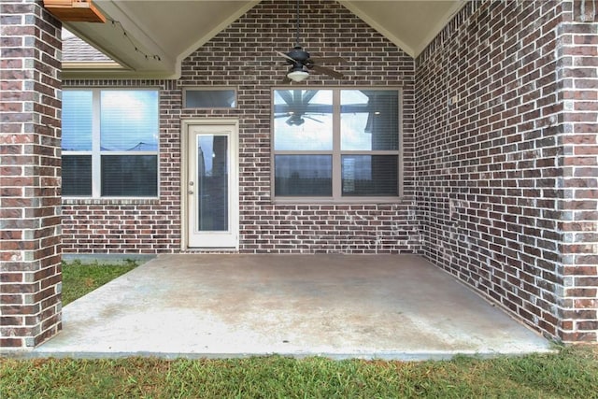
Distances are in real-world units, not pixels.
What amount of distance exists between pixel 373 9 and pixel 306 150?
7.80 ft

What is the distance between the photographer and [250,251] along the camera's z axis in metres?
5.88

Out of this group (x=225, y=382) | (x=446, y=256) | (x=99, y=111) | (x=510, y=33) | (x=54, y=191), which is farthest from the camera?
(x=99, y=111)

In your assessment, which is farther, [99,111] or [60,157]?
[99,111]

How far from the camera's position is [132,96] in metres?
5.85

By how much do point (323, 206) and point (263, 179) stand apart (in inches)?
42.1

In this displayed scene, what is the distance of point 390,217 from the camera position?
19.3 ft

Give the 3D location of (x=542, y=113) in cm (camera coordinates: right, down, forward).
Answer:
(192, -68, 283)

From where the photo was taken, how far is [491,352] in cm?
248

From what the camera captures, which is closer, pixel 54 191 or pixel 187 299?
pixel 54 191

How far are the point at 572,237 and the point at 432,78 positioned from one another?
10.8ft

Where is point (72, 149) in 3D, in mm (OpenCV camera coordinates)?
(-3691, -822, 5855)

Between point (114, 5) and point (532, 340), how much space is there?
484 cm

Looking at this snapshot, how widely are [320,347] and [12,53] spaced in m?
3.00

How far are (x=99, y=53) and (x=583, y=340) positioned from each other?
6651 mm

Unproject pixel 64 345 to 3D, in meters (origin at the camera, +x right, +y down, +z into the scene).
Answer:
(-1.69, 1.05, 2.59)

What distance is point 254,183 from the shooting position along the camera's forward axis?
19.3 feet

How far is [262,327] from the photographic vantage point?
9.50 feet

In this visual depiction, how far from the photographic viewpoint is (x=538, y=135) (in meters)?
2.88

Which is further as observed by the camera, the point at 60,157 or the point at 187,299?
the point at 187,299

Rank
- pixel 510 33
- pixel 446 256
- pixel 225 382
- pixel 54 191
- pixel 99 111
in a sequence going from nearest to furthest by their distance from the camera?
pixel 225 382 < pixel 54 191 < pixel 510 33 < pixel 446 256 < pixel 99 111

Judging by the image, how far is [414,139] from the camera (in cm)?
587

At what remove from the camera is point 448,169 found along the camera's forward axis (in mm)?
4641
